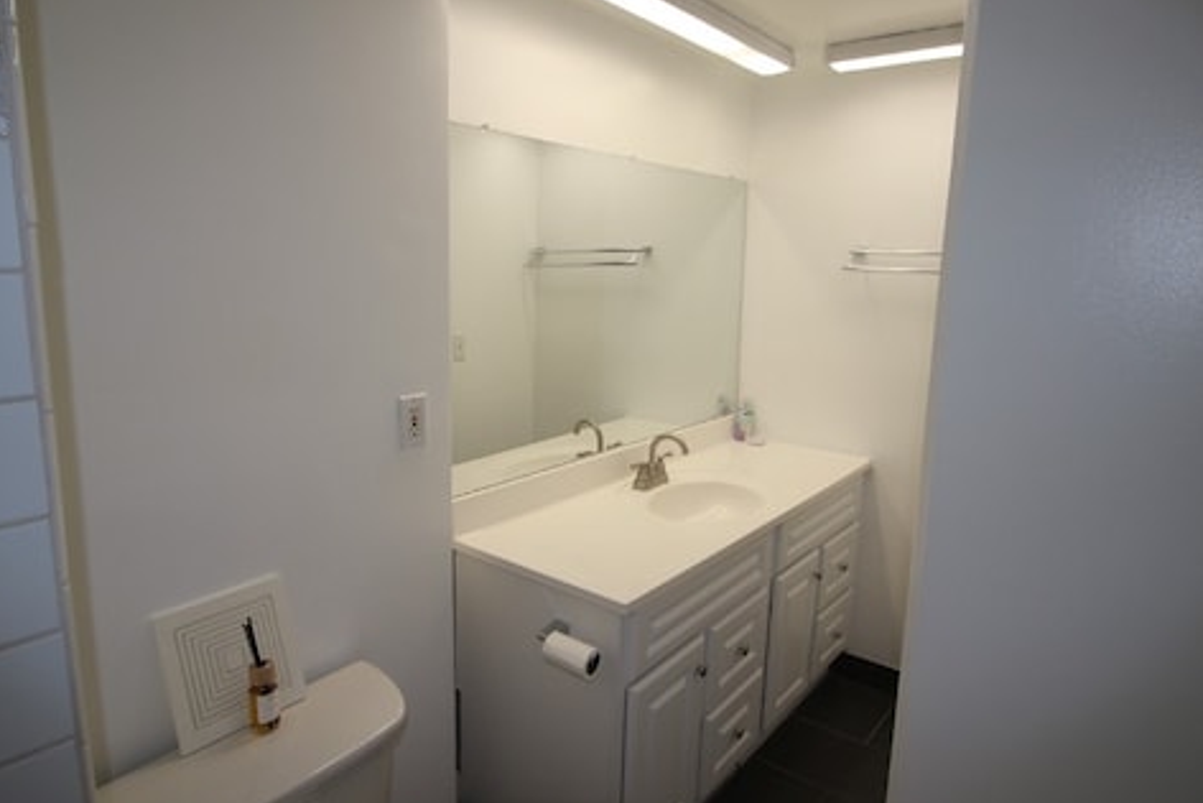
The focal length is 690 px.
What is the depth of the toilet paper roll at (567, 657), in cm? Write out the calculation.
Edges: (541, 640), (599, 667)
Real size ≈ 14.0 cm
Size in the image = √((599 − 541)² + (667 − 640)²) = 64 px
Depth = focal length × real size / size in the image = 690 × 14.0 / 64 = 150.9 cm
